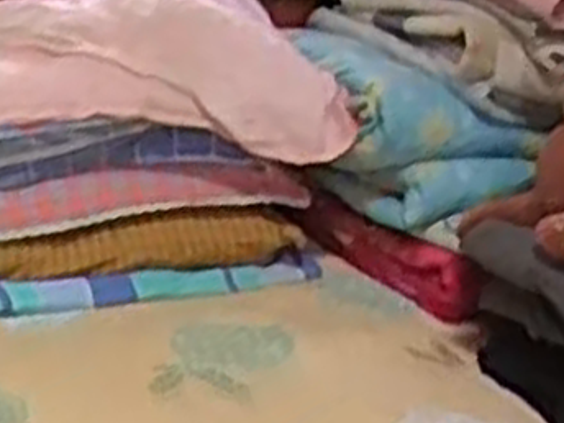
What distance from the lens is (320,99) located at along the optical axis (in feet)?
5.294

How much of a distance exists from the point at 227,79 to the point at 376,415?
46.7 centimetres

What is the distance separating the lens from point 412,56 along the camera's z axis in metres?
1.740

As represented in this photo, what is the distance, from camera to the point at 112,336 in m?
1.531

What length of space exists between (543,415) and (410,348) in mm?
175

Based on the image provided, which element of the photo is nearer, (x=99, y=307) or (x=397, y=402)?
(x=397, y=402)

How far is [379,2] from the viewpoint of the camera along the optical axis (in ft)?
6.014

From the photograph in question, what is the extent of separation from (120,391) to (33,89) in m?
0.367

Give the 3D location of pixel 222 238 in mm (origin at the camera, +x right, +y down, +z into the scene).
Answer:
(-76, 35, 1666)

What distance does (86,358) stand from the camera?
4.781 feet

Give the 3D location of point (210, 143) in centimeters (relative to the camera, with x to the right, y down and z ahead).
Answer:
(-8.8, -8.4, 161.1)

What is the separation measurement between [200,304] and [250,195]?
0.511 feet

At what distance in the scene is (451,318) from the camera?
63.34 inches

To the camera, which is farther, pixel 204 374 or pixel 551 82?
pixel 551 82

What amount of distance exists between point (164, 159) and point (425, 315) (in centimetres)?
37.5

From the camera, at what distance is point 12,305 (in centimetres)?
152.3

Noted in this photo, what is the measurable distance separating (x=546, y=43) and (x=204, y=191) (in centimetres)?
46.2

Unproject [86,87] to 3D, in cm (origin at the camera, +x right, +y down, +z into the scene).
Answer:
(-22.6, -14.3, 151.3)

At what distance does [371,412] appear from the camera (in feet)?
4.556

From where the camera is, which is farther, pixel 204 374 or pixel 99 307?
pixel 99 307

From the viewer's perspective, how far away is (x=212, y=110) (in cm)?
158.2
